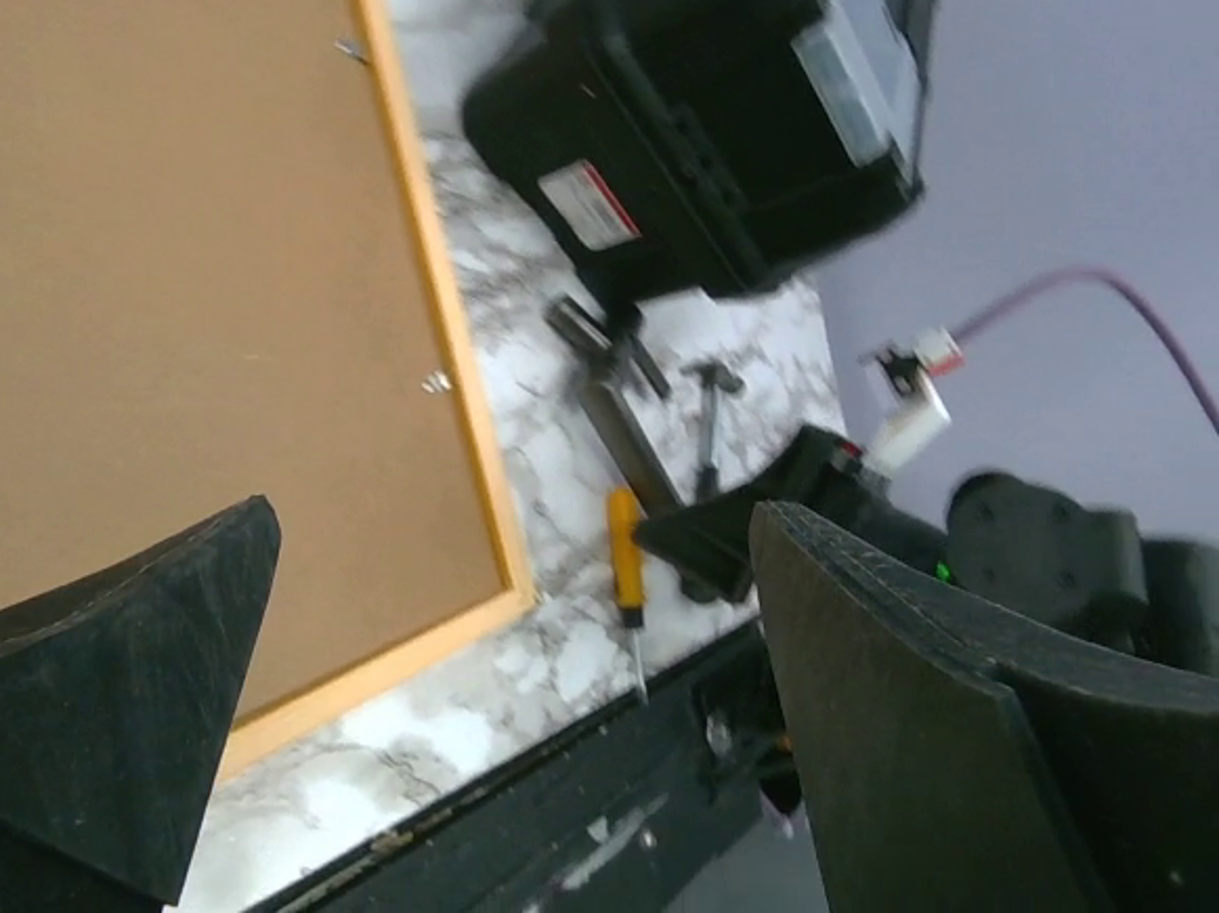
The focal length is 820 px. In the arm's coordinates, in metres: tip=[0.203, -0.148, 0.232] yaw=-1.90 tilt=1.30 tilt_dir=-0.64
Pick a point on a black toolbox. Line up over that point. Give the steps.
Black toolbox: at (703, 105)
Spot straight below the gripper: (76, 590)
Offset right in the picture ≈ 0.206 m
Offset up in the picture ≈ 0.245 m
Picture right, in the arm's axes = (cos(yaw), sin(yaw)) = (cos(-1.90), sin(-1.90)) = (-0.323, -0.946)
Picture up, in the arm's axes = (-sin(yaw), cos(yaw)) = (0.946, -0.323)
Move = offset right × picture right + offset up × picture up = 0.206 × (-0.323, -0.946) + 0.245 × (0.946, -0.323) = (0.165, -0.274) m
Target = tip + move = (0.203, -0.148) + (0.165, -0.274) = (0.368, -0.422) m
Distance to move = √(0.165² + (-0.274)²) = 0.320 m
Lined up already (within 0.02 m)? 0.320 ≥ 0.02, so no
